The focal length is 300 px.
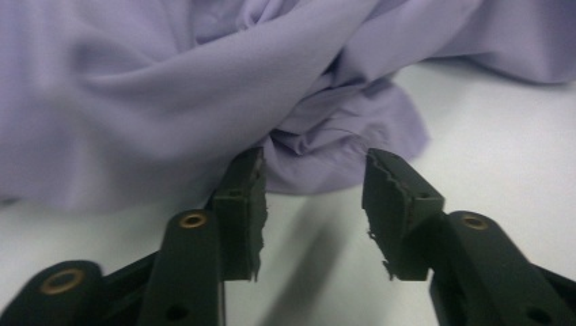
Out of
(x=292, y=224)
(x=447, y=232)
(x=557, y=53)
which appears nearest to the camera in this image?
(x=447, y=232)

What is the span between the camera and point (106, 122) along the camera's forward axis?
0.258 ft

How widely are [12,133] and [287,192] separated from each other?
0.086 m

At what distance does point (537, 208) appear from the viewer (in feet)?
0.426

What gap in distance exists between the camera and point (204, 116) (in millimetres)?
87

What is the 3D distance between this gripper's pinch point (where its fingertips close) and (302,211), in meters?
0.017

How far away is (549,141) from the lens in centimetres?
14.8

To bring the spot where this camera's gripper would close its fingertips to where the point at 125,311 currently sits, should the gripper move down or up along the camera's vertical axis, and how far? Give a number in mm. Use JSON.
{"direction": "down", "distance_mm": 23}

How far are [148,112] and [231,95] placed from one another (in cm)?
2.4

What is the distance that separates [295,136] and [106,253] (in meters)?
0.087

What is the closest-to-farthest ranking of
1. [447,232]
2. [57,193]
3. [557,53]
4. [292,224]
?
[447,232] < [57,193] < [292,224] < [557,53]

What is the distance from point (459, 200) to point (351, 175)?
5.3 centimetres

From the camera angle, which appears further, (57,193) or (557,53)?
(557,53)

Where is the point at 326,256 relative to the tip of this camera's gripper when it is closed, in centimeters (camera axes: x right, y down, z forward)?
(0.6, 2.9, 0.2)

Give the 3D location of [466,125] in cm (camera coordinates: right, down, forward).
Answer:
(9.2, -2.0, 15.1)

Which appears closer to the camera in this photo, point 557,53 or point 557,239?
point 557,239

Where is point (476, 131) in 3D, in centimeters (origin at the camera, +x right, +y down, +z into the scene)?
(9.6, -1.7, 15.0)

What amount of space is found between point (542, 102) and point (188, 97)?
0.612ft

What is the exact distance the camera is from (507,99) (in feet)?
0.530

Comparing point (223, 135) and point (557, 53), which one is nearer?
point (223, 135)

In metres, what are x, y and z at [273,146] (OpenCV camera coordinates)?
(-0.006, -0.007, 0.122)

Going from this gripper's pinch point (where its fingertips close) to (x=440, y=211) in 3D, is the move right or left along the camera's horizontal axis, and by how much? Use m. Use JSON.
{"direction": "right", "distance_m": 0.028}

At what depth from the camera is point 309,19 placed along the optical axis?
87 millimetres

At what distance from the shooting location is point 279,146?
0.408 feet

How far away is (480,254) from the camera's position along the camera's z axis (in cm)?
6.0

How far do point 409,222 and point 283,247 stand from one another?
56mm

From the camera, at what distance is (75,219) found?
0.389 ft
